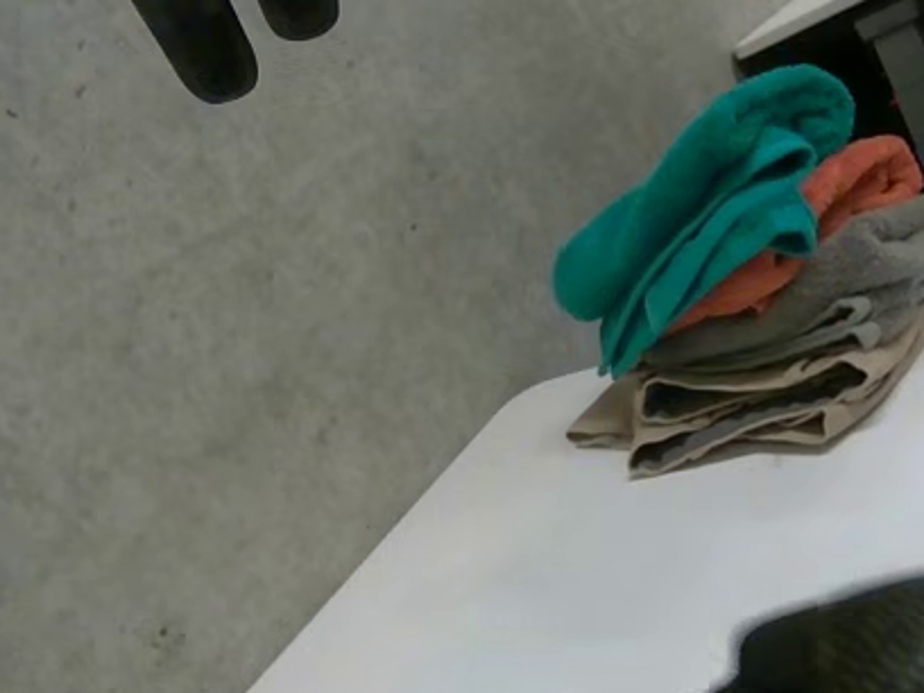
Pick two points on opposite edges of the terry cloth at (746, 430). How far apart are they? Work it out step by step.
Physical size ≈ 20.2 cm
Edges: (644, 477), (919, 353)
Apparent size = sqrt((919 - 644)^2 + (477 - 353)^2) = 302 px
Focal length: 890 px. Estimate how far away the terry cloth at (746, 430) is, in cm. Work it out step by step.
Depth = focal length * physical size / apparent size = 890 * 20.2 / 302 = 59.5 cm
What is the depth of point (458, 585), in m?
0.631
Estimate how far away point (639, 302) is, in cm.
59.1
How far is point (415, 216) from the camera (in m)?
0.929
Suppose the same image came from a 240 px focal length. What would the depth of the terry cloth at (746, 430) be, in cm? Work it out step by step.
Depth = focal length * physical size / apparent size = 240 * 20.2 / 302 = 16.1 cm
